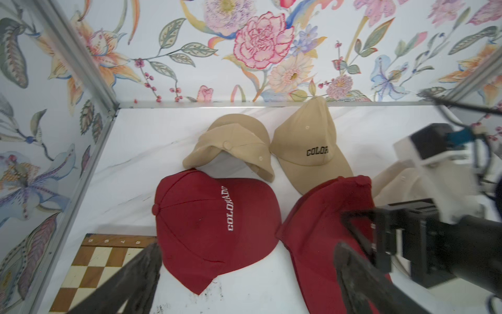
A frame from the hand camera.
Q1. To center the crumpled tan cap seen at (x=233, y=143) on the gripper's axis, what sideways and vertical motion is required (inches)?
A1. left 1.1 inches, down 1.7 inches

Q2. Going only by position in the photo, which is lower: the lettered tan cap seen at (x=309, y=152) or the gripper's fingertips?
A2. the gripper's fingertips

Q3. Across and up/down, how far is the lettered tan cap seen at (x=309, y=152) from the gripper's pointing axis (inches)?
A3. right 5.5 inches, down 3.7 inches

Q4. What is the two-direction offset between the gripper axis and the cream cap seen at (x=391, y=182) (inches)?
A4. right 11.5 inches, down 4.9 inches

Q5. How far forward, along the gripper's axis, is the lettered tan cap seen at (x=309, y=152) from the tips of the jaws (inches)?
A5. 11.8 inches

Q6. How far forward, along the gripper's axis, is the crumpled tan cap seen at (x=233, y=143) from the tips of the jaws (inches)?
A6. 9.2 inches

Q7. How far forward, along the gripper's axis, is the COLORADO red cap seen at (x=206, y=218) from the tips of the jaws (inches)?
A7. 5.3 inches

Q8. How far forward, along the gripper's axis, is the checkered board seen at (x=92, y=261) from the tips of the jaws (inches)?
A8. 4.4 inches

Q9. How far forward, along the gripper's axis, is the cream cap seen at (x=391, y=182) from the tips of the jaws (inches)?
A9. 9.2 inches

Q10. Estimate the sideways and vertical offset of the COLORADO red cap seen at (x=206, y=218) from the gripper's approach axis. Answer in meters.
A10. left 0.064 meters, down 0.114 meters

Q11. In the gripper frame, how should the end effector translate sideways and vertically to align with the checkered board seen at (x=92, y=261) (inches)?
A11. left 9.6 inches, down 6.9 inches

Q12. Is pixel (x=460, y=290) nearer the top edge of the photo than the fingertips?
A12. no

